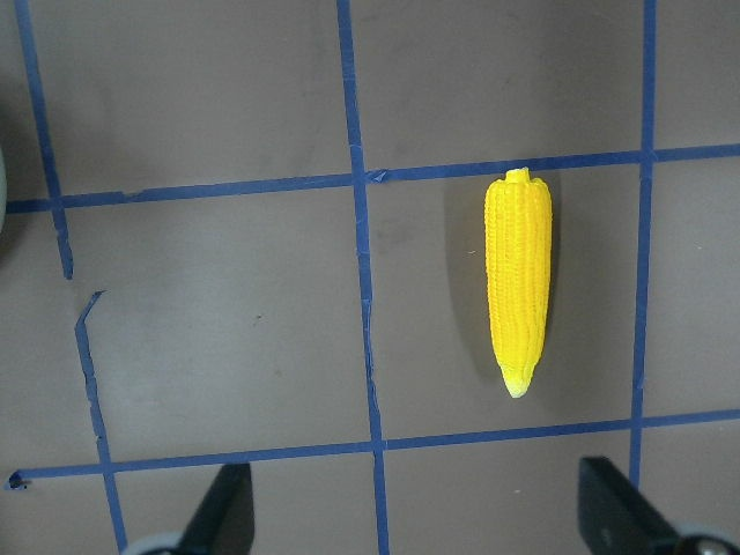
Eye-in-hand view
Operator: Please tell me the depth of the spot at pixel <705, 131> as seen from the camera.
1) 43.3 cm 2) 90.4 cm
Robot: 1
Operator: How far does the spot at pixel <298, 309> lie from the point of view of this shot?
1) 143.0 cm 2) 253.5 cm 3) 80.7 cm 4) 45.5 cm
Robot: 4
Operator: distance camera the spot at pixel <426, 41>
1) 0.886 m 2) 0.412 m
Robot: 2
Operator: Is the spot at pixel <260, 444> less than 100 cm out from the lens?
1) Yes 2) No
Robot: 1
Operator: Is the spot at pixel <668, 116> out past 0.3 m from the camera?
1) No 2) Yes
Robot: 2
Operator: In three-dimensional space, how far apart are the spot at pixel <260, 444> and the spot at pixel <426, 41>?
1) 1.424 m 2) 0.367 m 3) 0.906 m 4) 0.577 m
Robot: 2
